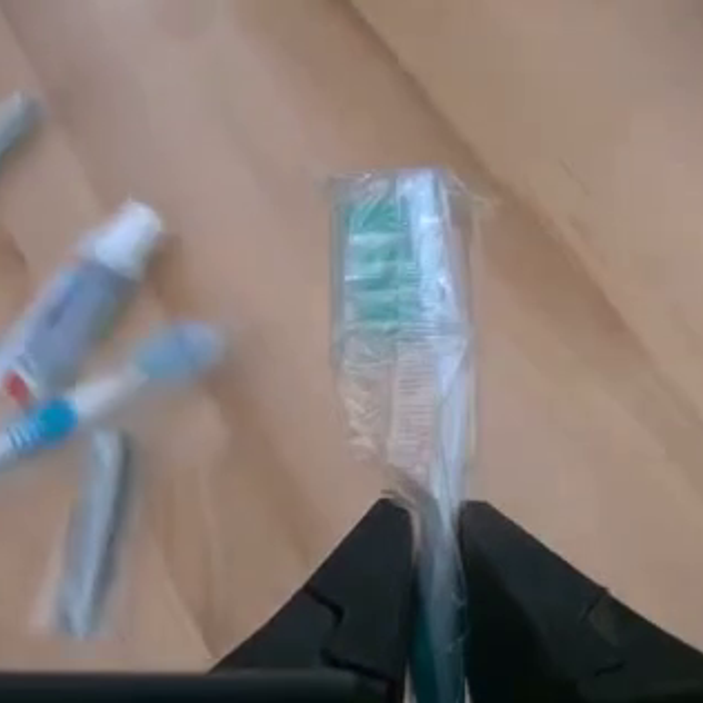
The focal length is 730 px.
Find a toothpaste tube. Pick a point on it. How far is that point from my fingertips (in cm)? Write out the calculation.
Where the fingertips would meet: at (443, 528), depth ≈ 10.9 cm
Toothpaste tube: at (32, 365), depth ≈ 30.0 cm
Ahead = object depth - fingertip depth = 30.0 - 10.9 = 19.1 cm
Right of the fingertips ≈ -15.2 cm
Down from the fingertips ≈ -3.5 cm
Distance = sqrt(ahead^2 + right^2 + down^2) = sqrt(19.1^2 + (-15.2)^2 + (-3.5)^2) = 24.7 cm
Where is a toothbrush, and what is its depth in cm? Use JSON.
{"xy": [181, 352], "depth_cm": 27.3}
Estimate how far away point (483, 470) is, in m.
0.25
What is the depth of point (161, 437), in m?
0.28
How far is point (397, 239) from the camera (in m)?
0.12
